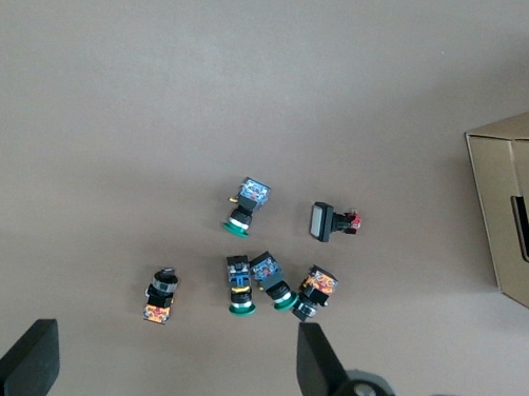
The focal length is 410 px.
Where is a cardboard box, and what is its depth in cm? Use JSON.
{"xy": [505, 149], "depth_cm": 49.0}
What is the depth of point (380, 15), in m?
0.541
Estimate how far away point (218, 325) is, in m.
0.612
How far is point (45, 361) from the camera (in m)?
0.139
